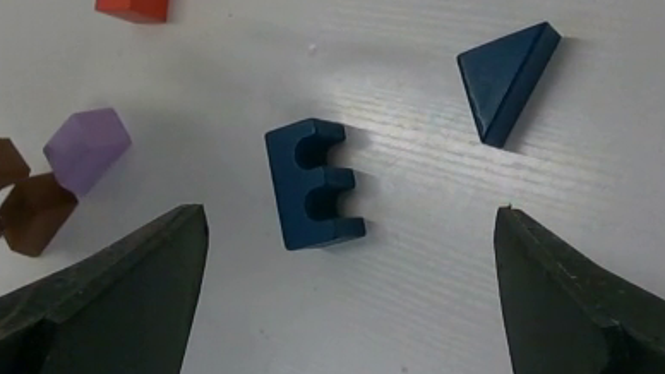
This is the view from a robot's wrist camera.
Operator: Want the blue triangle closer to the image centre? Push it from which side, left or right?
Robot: Right
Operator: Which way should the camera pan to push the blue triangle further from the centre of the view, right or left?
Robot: Left
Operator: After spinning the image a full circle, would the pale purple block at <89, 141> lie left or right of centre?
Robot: Left
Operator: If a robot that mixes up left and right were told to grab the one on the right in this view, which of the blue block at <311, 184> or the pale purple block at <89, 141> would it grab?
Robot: The pale purple block
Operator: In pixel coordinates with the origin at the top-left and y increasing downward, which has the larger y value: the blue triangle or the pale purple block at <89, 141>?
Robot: The pale purple block
